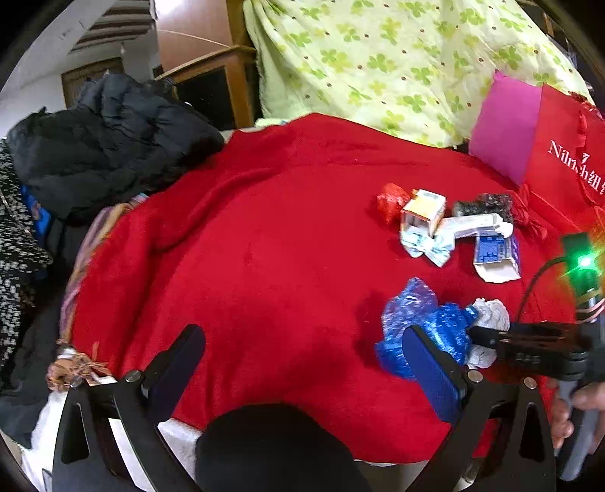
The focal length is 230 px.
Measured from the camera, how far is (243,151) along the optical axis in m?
0.583

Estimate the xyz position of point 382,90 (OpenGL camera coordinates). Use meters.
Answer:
(0.340, 0.714, -0.744)

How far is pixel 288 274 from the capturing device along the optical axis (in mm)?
301

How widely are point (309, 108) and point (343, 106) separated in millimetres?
207

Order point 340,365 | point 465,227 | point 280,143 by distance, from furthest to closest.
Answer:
1. point 280,143
2. point 465,227
3. point 340,365

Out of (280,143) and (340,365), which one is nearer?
(340,365)

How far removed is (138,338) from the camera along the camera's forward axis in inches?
10.44

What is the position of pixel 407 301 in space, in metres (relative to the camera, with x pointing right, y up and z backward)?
(0.088, -0.035, -0.178)

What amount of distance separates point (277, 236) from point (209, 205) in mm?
189

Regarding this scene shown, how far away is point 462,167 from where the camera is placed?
1.658 ft

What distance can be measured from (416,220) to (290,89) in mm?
928

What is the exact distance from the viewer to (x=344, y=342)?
230mm

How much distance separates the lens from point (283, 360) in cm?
22.5

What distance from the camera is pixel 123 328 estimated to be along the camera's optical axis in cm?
26.4

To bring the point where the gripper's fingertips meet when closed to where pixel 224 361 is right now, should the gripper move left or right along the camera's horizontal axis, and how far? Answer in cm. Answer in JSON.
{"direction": "left", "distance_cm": 8.6}

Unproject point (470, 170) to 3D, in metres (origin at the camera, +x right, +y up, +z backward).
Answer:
(0.479, 0.255, -0.493)

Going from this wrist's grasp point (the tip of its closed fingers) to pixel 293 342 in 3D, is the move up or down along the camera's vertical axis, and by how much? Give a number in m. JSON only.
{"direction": "down", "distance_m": 0.053}

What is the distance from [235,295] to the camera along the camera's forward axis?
28.9cm

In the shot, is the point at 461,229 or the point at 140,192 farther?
the point at 140,192

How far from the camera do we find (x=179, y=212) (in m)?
0.412

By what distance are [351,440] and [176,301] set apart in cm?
28.1

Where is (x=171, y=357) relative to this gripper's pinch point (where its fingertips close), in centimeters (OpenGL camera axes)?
(-5.2, -0.4, 5.5)

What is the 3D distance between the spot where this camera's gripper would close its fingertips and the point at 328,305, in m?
0.138

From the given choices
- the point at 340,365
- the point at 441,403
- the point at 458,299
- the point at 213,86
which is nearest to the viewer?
the point at 441,403

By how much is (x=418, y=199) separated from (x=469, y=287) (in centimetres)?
15.3

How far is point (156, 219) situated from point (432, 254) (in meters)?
0.448

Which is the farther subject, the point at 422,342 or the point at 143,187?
the point at 143,187
